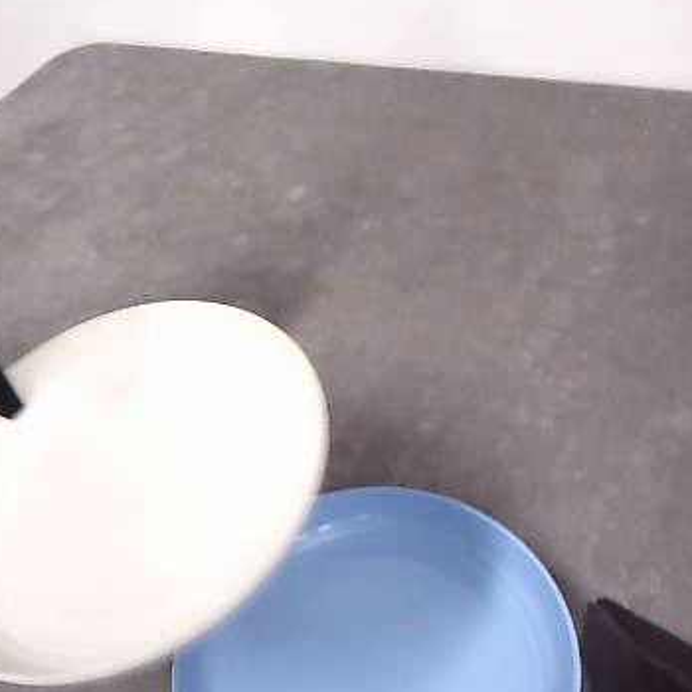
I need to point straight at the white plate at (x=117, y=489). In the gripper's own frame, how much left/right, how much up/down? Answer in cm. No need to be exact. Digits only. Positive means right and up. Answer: [-6, -11]
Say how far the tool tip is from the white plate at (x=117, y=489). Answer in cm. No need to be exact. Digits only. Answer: 30
